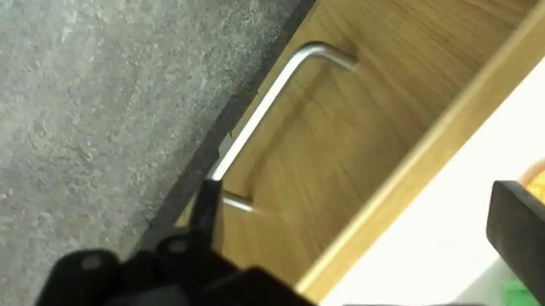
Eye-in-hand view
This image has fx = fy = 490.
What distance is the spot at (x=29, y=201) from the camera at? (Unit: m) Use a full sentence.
The spot at (x=29, y=201) has a depth from the camera of 1.151 m.

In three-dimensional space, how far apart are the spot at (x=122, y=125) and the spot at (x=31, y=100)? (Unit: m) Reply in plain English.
Straight-line distance, the spot at (x=122, y=125) to the spot at (x=31, y=100): 0.191 m.

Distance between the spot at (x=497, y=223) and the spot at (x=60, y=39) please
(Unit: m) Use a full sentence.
A straight line from the spot at (x=497, y=223) to the spot at (x=60, y=39) would be 0.972 m long.

